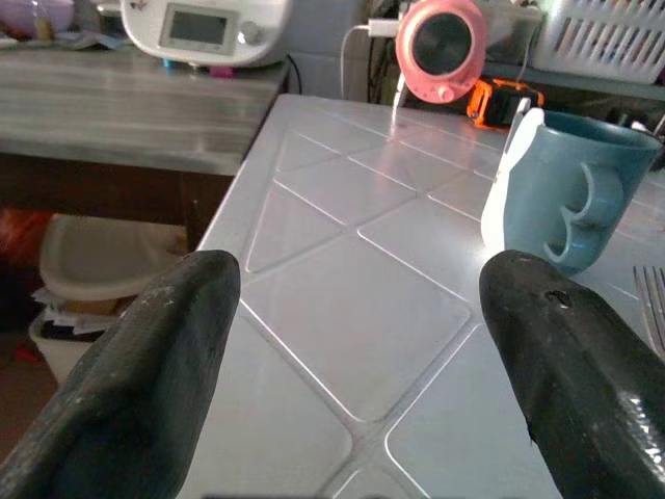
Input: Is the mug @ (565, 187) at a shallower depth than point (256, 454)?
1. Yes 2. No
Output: 2.
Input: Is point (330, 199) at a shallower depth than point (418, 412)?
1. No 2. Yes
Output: 1.
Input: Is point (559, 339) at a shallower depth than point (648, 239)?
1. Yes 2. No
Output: 1.
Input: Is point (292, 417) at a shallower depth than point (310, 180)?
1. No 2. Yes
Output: 2.
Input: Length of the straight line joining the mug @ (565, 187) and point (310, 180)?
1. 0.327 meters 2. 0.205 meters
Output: 2.
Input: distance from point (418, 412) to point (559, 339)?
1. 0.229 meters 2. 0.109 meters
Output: 2.
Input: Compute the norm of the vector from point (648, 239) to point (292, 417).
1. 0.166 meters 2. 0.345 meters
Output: 2.
